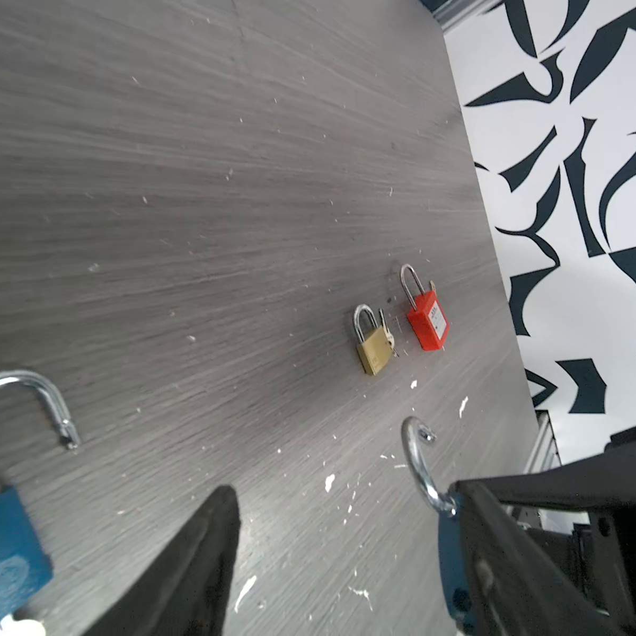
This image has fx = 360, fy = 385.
Am I, at my fingertips, closer than 10 centimeters to the gold padlock @ [373, 347]? Answer in JSON.
Answer:
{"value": false}
What is the lateral distance, with direction, from the gripper tips to the red padlock @ [430, 323]? Report lengths in centimeters. Answer in JSON. Count left as positive.
Answer:
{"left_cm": -9.0}
How far must the jaws travel forward to reach the level of the red padlock @ [430, 323]? Report lengths in centimeters. Answer in JSON.
Answer:
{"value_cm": 25.1}
